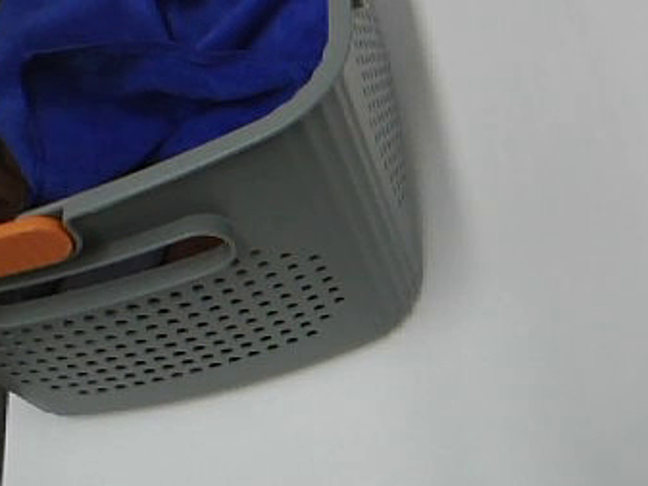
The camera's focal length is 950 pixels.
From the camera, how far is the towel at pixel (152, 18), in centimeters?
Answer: approx. 53.9 cm
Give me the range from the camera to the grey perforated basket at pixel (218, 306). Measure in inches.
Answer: approx. 16.4 in
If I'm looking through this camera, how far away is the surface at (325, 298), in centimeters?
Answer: approx. 43.5 cm
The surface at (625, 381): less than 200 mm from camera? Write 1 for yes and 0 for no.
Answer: 0
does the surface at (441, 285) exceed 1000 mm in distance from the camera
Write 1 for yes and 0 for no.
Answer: 0
